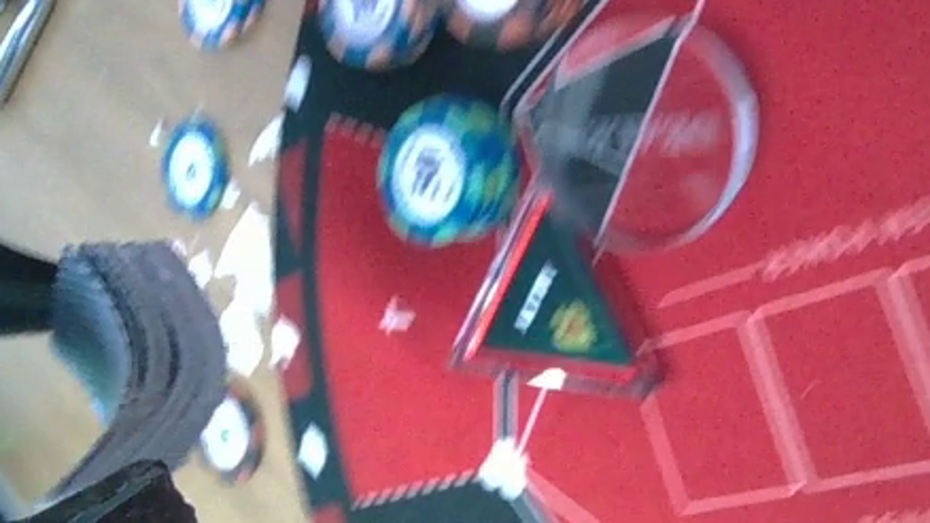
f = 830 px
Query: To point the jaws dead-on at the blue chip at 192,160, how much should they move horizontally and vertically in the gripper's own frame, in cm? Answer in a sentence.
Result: In gripper coordinates, pointing the fingers straight at the blue chip at 192,160 calls for a shift of 15.7 cm left and 5.7 cm down.
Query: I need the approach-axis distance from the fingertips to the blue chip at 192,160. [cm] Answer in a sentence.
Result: Counting only the direction the gripper points, the blue chip at 192,160 is ahead of the jaw tips by 23.6 cm.
